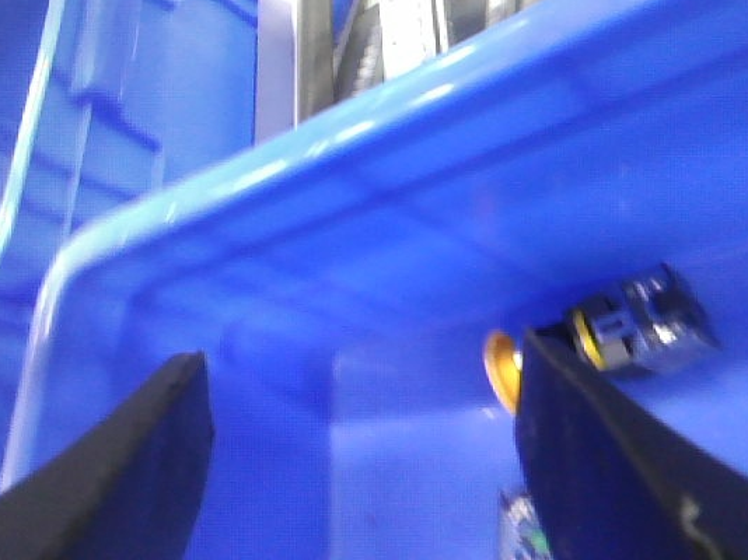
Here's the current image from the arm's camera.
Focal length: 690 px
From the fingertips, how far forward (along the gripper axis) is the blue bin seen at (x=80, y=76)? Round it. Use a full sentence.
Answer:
To be level with the blue bin seen at (x=80, y=76), the gripper must still advance 11 in.
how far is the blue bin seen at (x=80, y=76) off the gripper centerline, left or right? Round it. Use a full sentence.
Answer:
Lining my fingers up with the blue bin seen at (x=80, y=76) takes a sideways move of 6 in left.
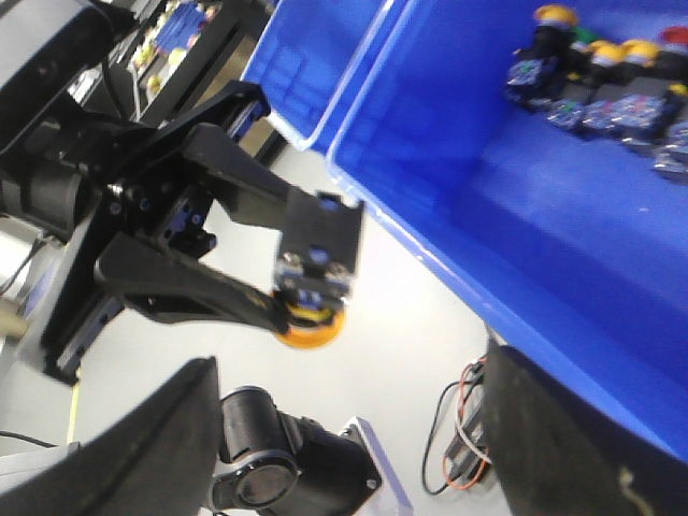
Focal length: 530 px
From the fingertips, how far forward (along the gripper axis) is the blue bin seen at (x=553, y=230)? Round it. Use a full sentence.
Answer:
To be level with the blue bin seen at (x=553, y=230), the gripper must still advance 14 in.
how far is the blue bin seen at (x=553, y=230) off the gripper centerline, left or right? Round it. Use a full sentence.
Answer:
Lining my fingers up with the blue bin seen at (x=553, y=230) takes a sideways move of 7 in right.
